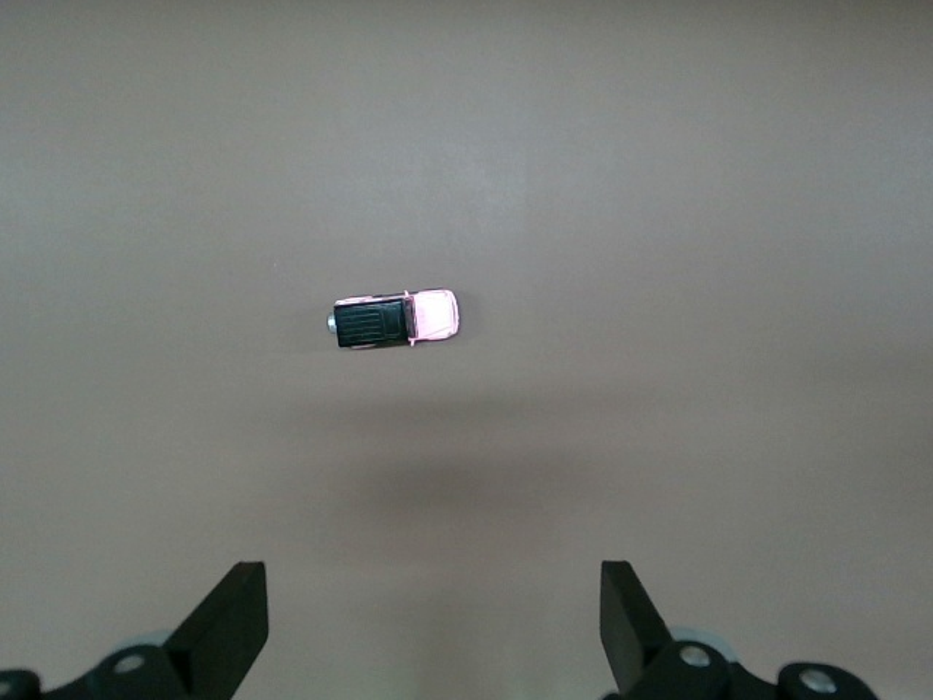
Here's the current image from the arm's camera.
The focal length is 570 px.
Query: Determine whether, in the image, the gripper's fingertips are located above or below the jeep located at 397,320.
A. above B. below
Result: B
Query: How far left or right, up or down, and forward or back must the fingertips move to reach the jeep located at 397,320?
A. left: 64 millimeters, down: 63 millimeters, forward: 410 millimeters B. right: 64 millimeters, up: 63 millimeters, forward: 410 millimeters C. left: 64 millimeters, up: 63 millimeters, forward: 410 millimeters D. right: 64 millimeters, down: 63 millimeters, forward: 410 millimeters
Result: C
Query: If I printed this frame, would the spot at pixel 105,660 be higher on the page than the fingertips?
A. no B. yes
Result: A
